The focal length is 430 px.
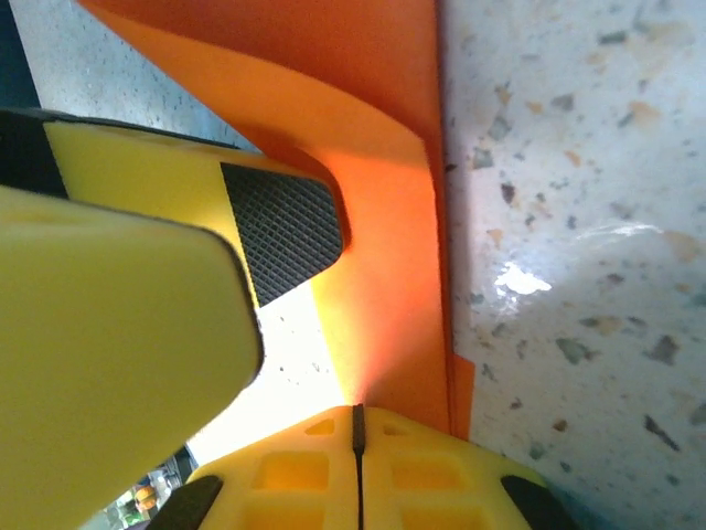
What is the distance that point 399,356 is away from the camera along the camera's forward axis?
8.0cm

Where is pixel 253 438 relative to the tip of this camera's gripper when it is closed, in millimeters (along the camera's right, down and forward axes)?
(-43, 35, 85)

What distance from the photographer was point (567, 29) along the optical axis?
0.044 meters

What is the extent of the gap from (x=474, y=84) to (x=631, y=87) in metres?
0.018

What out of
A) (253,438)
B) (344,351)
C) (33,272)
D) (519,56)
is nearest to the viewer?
(33,272)

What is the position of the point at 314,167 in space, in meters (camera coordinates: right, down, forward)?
(-0.007, -0.019, 0.080)

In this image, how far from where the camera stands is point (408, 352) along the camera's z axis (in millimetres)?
77

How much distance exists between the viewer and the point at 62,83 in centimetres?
32.4

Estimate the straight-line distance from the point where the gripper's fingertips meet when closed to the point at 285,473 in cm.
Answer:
2.6

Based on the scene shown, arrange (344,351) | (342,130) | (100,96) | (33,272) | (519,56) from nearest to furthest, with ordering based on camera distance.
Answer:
1. (33,272)
2. (519,56)
3. (342,130)
4. (344,351)
5. (100,96)

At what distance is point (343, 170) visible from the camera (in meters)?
0.075

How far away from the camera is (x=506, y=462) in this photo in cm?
6.6

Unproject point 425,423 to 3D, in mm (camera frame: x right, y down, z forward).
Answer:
(13, 29, 80)

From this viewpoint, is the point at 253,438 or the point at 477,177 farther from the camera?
the point at 253,438

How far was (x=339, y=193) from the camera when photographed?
3.07 inches

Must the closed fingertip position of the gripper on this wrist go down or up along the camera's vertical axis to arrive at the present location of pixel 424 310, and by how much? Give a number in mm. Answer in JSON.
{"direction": "up", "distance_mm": 28}

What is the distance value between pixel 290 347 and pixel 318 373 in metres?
0.013

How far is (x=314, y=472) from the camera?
0.231 ft

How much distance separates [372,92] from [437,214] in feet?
0.068

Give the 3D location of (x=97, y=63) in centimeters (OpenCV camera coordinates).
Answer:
(-12.9, -10.3, 21.4)

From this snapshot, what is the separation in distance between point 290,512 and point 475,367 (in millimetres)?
34

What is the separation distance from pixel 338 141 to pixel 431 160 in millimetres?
19

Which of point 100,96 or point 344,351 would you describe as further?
point 100,96

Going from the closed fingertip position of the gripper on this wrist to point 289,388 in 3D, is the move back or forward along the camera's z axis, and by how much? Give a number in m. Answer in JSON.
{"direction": "forward", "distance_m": 0.037}

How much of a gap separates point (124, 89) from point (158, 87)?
2.08 inches

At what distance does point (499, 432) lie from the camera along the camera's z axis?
0.067 m

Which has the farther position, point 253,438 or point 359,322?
point 253,438
